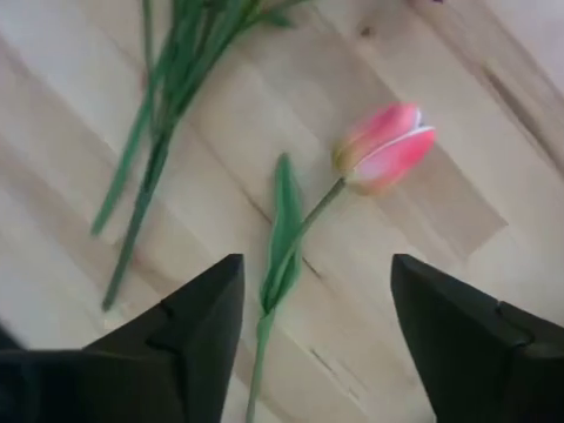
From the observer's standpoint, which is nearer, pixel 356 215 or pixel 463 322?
pixel 463 322

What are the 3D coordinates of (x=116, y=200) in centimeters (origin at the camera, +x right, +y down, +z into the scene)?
(-9.6, -0.7, 22.3)

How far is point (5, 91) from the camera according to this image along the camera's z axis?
21.9 cm

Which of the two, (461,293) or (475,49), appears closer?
(461,293)

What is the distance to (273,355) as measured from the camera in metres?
0.231

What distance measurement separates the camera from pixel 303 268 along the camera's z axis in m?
0.217

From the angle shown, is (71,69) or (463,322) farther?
(71,69)

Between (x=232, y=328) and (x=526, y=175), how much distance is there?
0.175m

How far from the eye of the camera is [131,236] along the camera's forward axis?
22.7cm

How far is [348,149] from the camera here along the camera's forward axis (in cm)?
16.7

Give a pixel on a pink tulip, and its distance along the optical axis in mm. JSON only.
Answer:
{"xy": [388, 143], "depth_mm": 159}

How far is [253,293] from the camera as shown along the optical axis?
0.733 ft

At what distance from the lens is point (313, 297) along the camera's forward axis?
22.0 cm

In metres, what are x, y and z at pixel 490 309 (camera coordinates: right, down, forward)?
(0.039, 0.019, 0.071)

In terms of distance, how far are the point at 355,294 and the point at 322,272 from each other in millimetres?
23

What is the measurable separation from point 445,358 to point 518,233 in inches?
5.97

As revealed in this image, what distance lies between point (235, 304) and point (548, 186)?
18.0cm

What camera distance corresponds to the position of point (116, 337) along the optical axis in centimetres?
6.2
